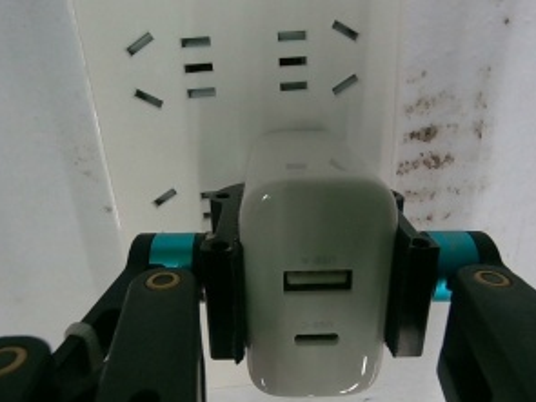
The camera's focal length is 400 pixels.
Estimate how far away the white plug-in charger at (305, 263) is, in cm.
8.4
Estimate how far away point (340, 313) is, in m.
0.085
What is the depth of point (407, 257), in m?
0.079
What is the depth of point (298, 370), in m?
0.090
